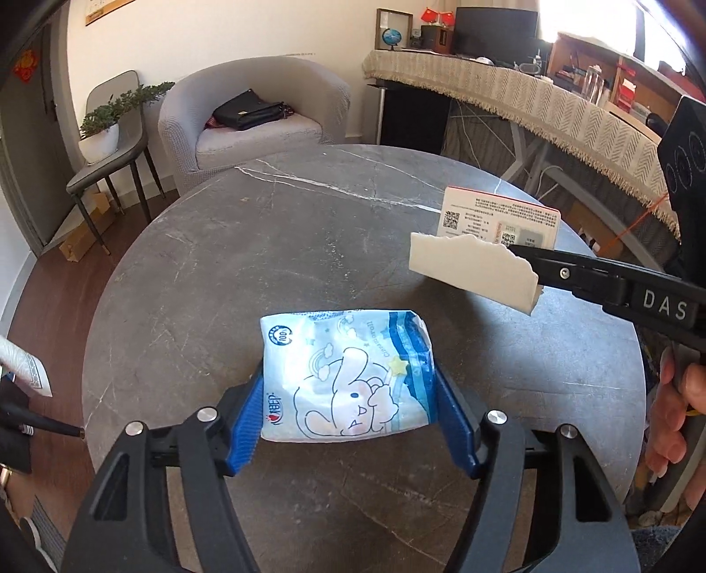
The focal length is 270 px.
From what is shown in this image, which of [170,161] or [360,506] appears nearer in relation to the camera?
[360,506]

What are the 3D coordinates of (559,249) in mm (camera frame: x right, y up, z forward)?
(213, 44, 214)

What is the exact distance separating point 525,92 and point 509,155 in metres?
0.63

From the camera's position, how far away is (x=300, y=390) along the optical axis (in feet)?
0.31

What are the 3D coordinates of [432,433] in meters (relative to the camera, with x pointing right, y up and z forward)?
(0.039, -0.068, 0.113)

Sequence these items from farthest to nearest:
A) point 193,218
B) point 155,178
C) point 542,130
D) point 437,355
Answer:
1. point 155,178
2. point 542,130
3. point 193,218
4. point 437,355

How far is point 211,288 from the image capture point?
0.16 m

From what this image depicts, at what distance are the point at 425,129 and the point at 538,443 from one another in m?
1.69

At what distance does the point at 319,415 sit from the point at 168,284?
0.493 ft

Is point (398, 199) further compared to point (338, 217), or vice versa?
point (398, 199)

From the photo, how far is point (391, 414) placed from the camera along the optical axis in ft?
0.30

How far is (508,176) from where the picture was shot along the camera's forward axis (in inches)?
38.07

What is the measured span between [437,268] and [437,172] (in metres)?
0.20

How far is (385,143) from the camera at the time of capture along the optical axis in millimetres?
1377

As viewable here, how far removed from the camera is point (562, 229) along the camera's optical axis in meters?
0.24

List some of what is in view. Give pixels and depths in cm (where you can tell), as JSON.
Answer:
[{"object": "potted plant", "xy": [106, 128]}, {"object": "round grey marble table", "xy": [221, 265], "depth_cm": 17.8}, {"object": "fringed cloth", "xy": [530, 102], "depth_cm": 53.3}, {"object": "grey armchair", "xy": [252, 119], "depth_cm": 87.5}]

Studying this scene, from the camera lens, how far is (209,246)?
0.627 feet

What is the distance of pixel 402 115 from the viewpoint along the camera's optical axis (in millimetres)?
1252
